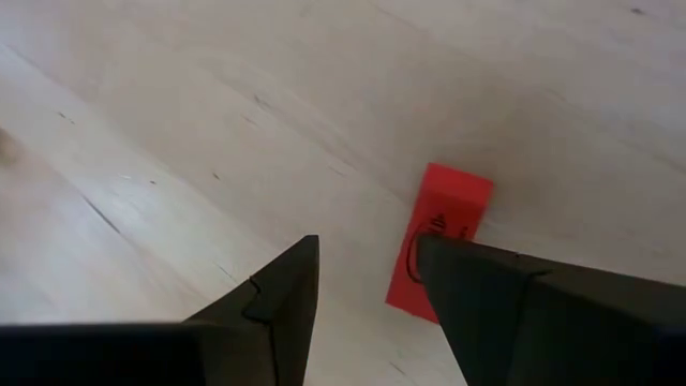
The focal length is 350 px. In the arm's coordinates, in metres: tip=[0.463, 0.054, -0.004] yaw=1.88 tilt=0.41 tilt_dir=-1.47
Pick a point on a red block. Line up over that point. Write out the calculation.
Red block: pixel (455, 197)
Spot straight below the gripper: (377, 247)
Error right in the image: about 0.022 m
Error up in the image: about 0.019 m
Image right, in the arm's axes = (cos(yaw), sin(yaw)) = (cos(1.88), sin(1.88)) = (-0.304, 0.953)
Image up, in the arm's axes = (-sin(yaw), cos(yaw)) = (-0.953, -0.304)
Move = error right * image right + error up * image up = 0.022 * (-0.304, 0.953) + 0.019 * (-0.953, -0.304) = (-0.025, 0.015) m
Target = tip + move = (0.463, 0.054) + (-0.025, 0.015) = (0.438, 0.069) m
Length of the move = sqrt((-0.025)^2 + 0.015^2) = 0.029 m
Already lined up (within 0.02 m)? 0.029 >= 0.02, so no
